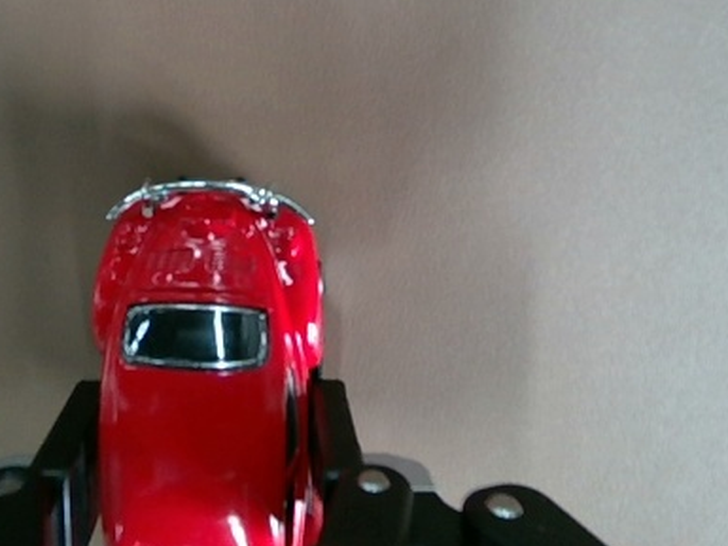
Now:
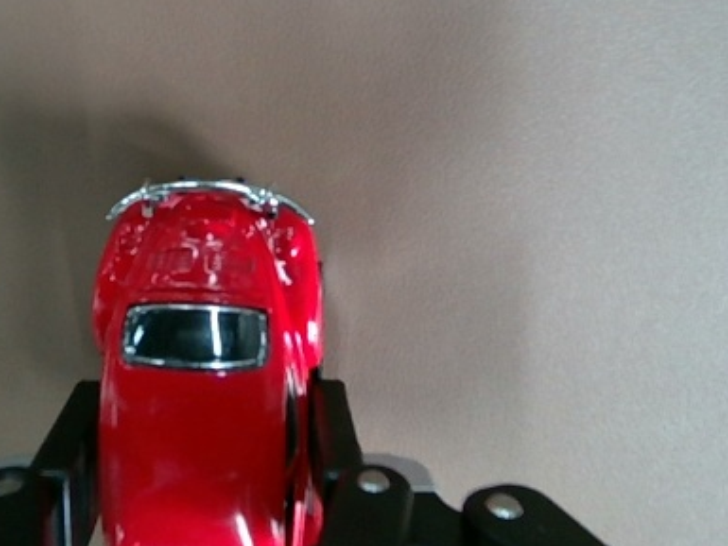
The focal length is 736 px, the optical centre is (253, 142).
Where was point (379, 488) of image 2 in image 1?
on the gripper
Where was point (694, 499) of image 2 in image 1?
[700, 441]
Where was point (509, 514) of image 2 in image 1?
on the gripper
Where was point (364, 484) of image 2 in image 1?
on the gripper
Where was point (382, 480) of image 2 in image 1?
on the gripper
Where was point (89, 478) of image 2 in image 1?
on the gripper
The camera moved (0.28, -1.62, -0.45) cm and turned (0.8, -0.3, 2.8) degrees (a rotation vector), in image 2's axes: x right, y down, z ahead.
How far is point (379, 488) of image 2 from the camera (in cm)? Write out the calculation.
Same point in image 1: it moves with the camera, so can't triangulate
Depth by eye: about 11.4 cm
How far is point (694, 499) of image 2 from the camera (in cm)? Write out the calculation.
Same point in image 1: (700, 441)
Lens distortion: small
With the camera's turn undone = (700, 441) rotated by (-0.8, 0.3, -2.8) degrees = (722, 431)
Shift in y = 431 - 499 = -68 px
Pixels from centre = 431 - 142 = 289 px
Depth = (focal length * move down - pixels from centre * move ahead) / shift = (736 * (-1.62) - 289 * (-0.45)) / (-68) = (-1192.32 - (-130.05)) / (-68) = -1062.27 / (-68) = 15.6 cm
